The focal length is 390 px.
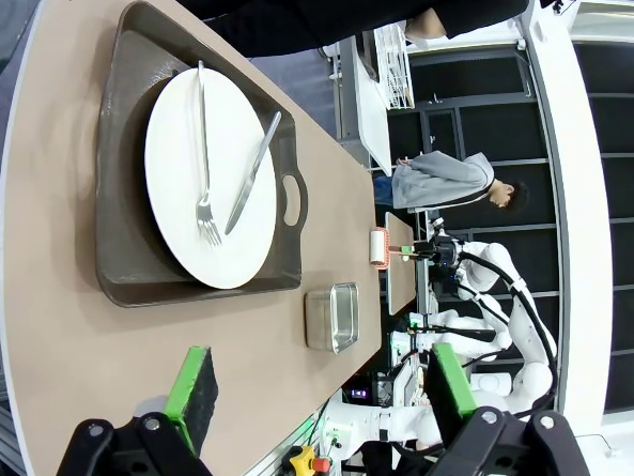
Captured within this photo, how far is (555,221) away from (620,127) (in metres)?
1.32

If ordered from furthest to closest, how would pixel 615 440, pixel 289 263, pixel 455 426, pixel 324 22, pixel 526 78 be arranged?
pixel 526 78 > pixel 615 440 > pixel 324 22 > pixel 289 263 > pixel 455 426

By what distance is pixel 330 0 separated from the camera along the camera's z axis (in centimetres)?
84.5

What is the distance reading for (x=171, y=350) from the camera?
14.38 inches

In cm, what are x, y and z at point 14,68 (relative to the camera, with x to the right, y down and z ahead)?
(-91.0, -51.6, 83.6)

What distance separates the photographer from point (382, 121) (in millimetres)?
1703

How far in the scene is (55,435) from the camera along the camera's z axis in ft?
0.72

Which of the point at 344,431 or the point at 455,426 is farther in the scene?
the point at 344,431

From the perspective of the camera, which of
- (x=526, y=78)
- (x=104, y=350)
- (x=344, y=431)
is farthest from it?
(x=526, y=78)

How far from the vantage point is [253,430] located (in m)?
0.49

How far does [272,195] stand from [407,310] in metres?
2.67

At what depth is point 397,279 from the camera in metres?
2.29

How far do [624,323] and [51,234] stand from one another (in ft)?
14.80

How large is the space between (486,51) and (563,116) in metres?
1.25

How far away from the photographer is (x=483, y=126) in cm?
401.3

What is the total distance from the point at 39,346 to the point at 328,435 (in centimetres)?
102.0

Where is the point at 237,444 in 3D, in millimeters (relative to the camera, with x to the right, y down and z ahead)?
(-103, 267, 449)

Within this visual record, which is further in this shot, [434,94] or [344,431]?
[434,94]

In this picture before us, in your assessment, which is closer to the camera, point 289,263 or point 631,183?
point 289,263

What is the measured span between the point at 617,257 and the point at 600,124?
4.610ft

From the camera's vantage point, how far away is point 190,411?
11.0 cm

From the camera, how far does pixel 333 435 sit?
1.07 meters

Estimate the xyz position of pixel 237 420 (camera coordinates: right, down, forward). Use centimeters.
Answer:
(-10.2, 23.5, 45.7)
